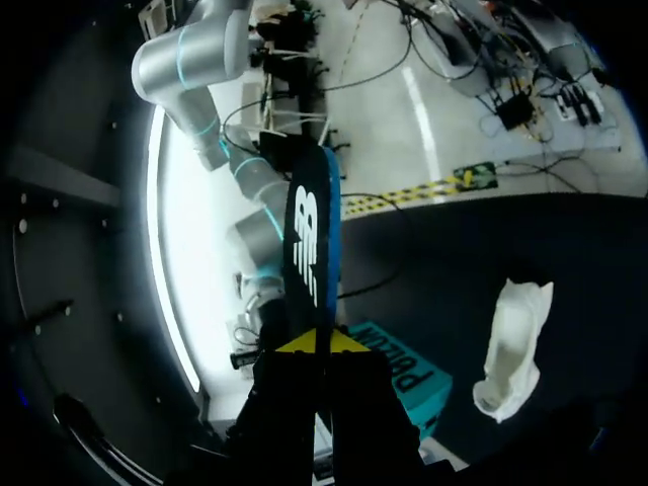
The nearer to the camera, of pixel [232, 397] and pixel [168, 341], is pixel [168, 341].
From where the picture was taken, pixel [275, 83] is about 2.46 m away.
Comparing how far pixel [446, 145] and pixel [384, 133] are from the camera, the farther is pixel [384, 133].
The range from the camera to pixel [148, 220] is 2.01 m.
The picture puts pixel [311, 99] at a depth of 2.83 m.
